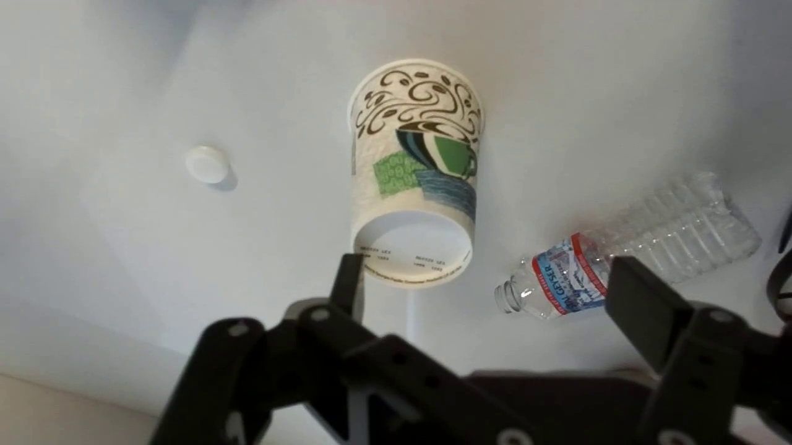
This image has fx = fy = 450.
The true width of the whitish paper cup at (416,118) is 2.5 inches.
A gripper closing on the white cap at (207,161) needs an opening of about 1.2 inches.
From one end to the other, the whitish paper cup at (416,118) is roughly 5.2 inches.
